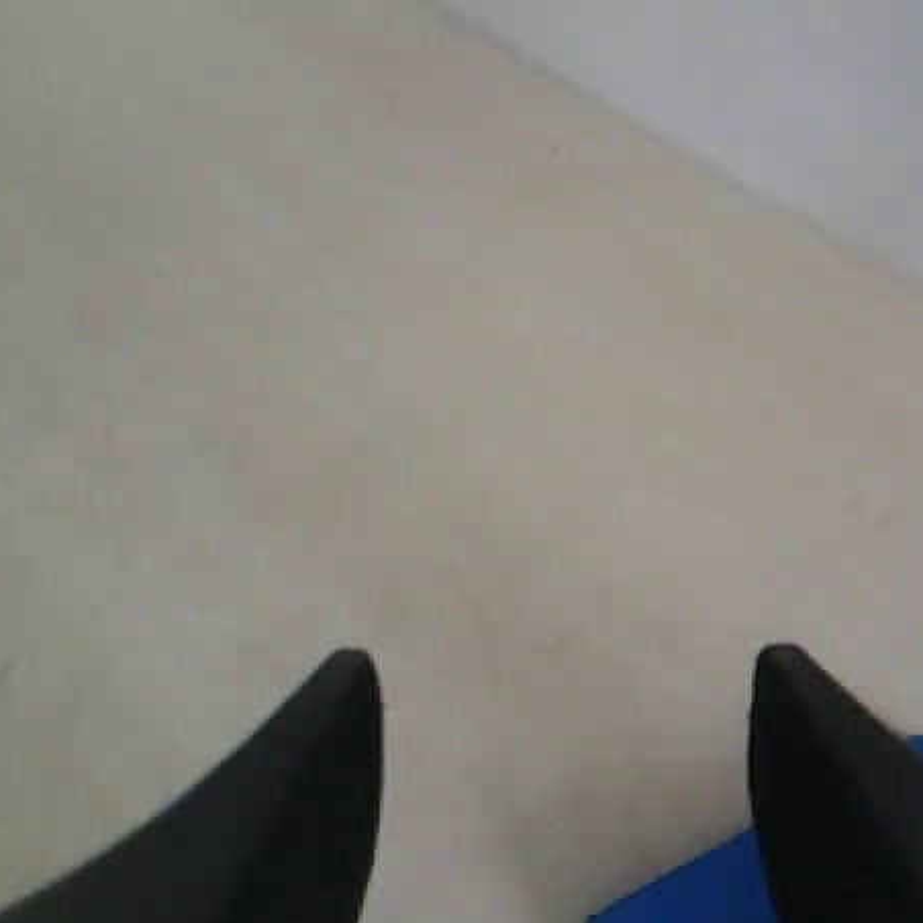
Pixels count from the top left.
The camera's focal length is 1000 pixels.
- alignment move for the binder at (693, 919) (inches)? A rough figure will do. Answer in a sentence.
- It needs 2 in to the right and 8 in down.
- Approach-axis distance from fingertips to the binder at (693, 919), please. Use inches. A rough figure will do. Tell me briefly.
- 6 in forward.
